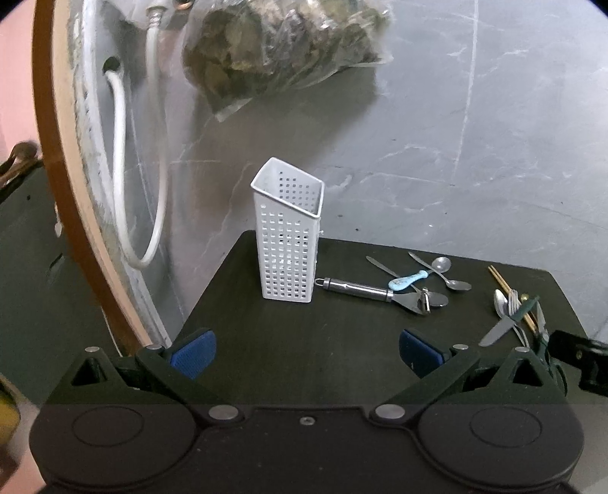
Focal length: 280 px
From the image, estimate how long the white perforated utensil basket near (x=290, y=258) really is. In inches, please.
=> It's 7.7 in long.
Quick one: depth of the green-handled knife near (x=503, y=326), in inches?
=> Roughly 13.9 in.
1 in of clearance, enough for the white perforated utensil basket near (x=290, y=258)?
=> no
